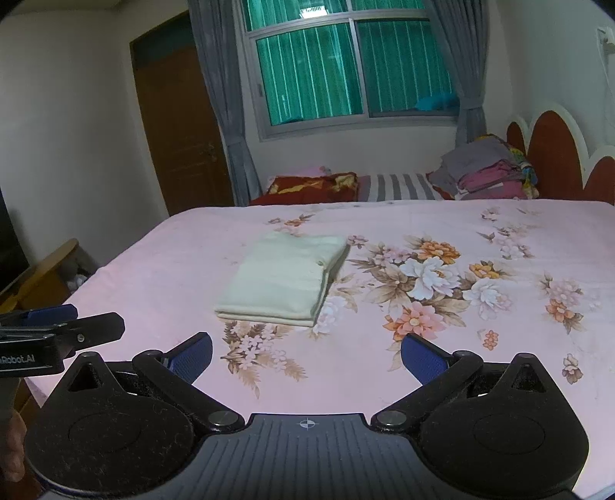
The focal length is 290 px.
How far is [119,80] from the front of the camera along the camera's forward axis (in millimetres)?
1772

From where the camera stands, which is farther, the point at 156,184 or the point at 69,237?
the point at 156,184

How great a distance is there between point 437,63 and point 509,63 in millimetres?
591

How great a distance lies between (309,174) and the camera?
6.909 ft

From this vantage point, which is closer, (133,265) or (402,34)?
(133,265)

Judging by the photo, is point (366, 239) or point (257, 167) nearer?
point (366, 239)

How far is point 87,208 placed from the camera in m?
1.733

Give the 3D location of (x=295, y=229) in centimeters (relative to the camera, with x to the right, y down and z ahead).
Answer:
(-3.2, -9.6, 72.8)

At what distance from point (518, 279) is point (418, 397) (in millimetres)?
514

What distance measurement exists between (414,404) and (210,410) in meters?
0.049

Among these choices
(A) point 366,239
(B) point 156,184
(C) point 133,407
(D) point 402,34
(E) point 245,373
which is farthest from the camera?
(B) point 156,184

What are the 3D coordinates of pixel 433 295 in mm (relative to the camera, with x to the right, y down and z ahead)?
(205, 45, 435)

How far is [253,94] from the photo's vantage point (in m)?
1.921

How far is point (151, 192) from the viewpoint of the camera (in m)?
2.408

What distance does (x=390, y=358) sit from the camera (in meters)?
0.325

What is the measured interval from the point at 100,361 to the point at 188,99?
2.500m

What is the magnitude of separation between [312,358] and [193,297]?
0.980 feet

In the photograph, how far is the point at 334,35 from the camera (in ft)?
5.352

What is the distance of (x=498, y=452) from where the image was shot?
37 millimetres

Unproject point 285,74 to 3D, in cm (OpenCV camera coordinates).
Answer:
(-17.6, -150.0, 187.0)

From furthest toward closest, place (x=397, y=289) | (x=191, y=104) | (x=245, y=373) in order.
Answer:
(x=191, y=104) > (x=397, y=289) > (x=245, y=373)

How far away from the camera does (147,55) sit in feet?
5.716

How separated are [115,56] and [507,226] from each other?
3.093 m
